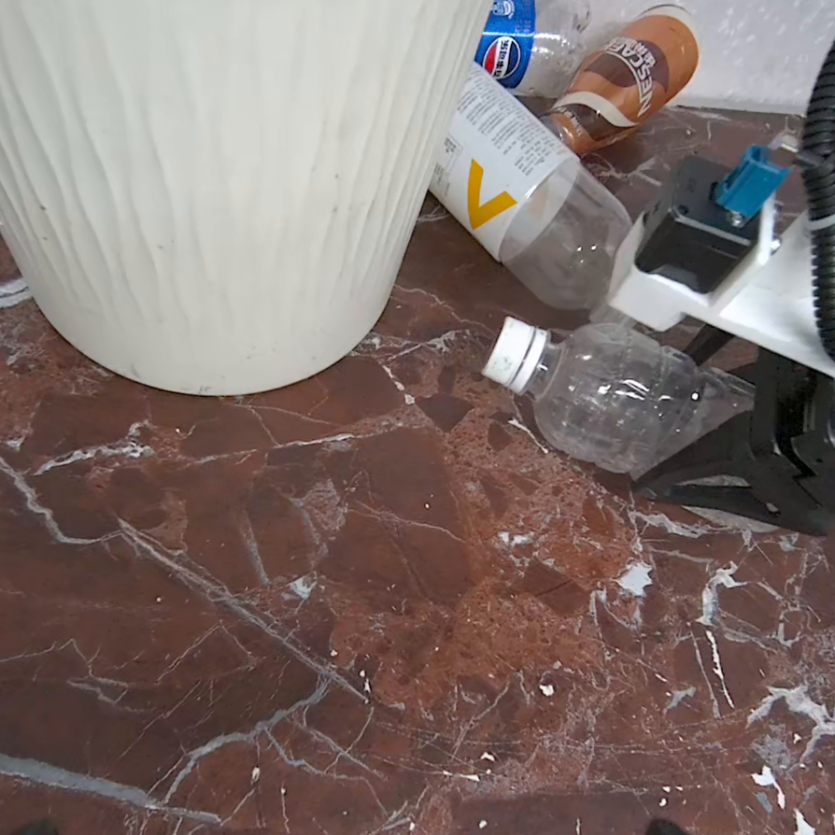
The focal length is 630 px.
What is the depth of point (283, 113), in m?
0.197
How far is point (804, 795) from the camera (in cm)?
29.1
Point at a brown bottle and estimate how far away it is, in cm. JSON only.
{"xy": [632, 76], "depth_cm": 42.4}
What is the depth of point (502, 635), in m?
0.303
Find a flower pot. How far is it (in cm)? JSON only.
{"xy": [196, 103], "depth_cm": 18.9}
